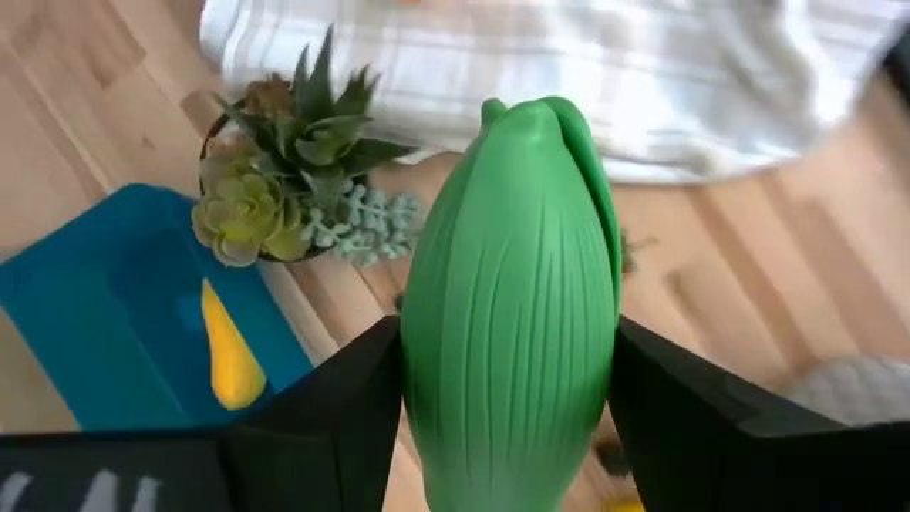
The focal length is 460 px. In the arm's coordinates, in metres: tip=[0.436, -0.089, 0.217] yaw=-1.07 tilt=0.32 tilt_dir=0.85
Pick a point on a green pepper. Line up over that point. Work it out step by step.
Green pepper: pixel (512, 299)
Going straight down, the gripper lands at: (509, 337)
Gap right in the image: about 0.000 m
Gap up in the image: about 0.013 m
Image right, in the arm's axes = (cos(yaw), sin(yaw)) = (cos(-1.07), sin(-1.07)) = (0.480, -0.877)
Image up, in the arm's axes = (-sin(yaw), cos(yaw)) = (0.877, 0.480)
Move = gap right * image right + gap up * image up = 0.000 * (0.480, -0.877) + 0.013 * (0.877, 0.480) = (0.011, 0.006) m
Goal = tip + move = (0.436, -0.089) + (0.011, 0.006) = (0.447, -0.083) m
Length of the move = sqrt(0.011^2 + 0.006^2) = 0.013 m
Already lined up (within 0.02 m)? 0.013 < 0.02, so yes
